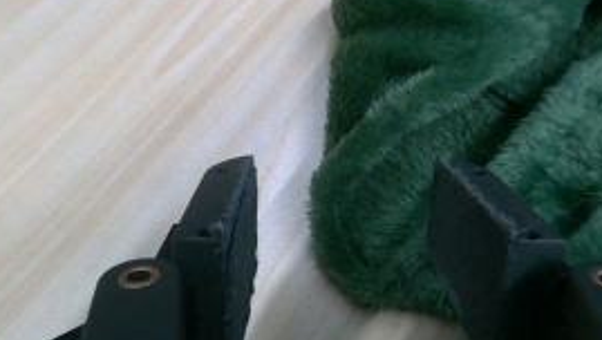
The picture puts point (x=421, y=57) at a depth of thirteen centimetres.
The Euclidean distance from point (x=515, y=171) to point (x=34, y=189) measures thirteen centimetres.
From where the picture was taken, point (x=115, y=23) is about eighteen centimetres away.
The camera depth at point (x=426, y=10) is thirteen centimetres.
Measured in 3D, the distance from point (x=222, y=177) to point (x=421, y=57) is six centimetres.
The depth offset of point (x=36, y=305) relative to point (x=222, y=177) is three centimetres.
